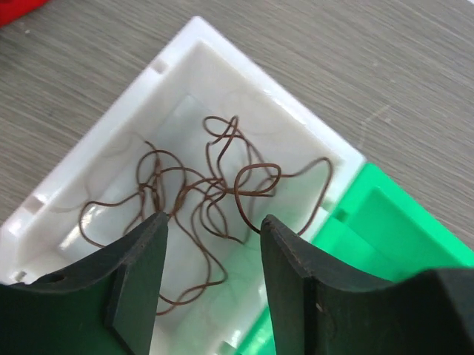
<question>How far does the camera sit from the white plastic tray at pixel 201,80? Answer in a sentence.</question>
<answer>The camera depth at the white plastic tray at pixel 201,80 is 0.201m.</answer>
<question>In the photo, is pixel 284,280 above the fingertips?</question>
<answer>No.</answer>
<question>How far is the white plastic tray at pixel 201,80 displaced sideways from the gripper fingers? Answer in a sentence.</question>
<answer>The lateral offset of the white plastic tray at pixel 201,80 from the gripper fingertips is 0.007m left.</answer>
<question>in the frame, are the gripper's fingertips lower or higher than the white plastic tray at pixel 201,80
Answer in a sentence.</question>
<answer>In the frame, the gripper's fingertips appear lower than the white plastic tray at pixel 201,80.</answer>
